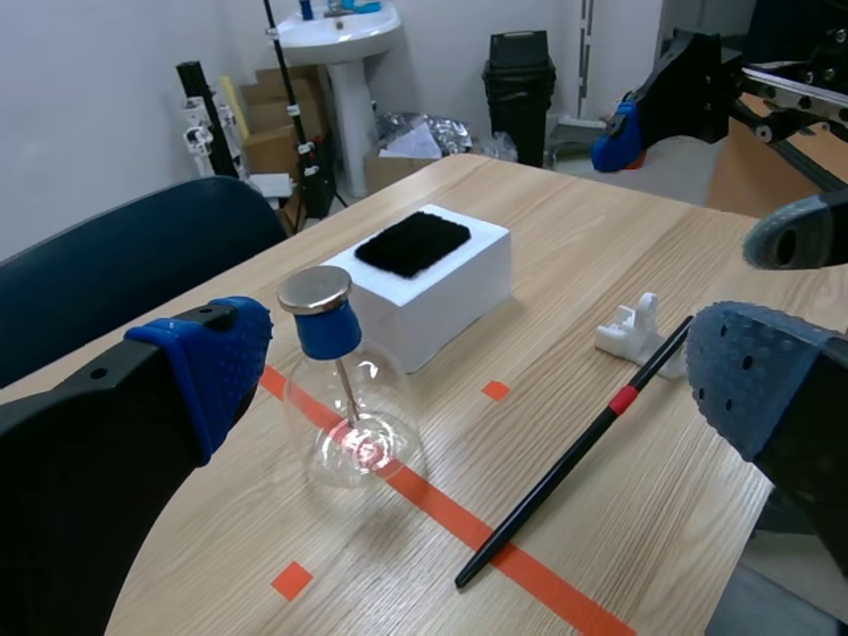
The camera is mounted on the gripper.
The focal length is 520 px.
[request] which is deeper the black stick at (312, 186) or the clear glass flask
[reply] The black stick is farther.
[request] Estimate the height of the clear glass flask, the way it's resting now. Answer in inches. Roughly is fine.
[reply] It stands 6 inches high.
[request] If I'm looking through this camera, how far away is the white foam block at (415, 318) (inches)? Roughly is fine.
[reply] Roughly 18 inches.
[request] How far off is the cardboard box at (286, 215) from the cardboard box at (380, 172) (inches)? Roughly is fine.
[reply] They're about 22 inches apart.
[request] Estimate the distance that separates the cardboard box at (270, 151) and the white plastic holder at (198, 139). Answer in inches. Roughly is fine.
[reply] Looks like 19 inches.
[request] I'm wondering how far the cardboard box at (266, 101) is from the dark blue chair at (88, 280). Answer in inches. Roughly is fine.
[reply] Looks like 85 inches.
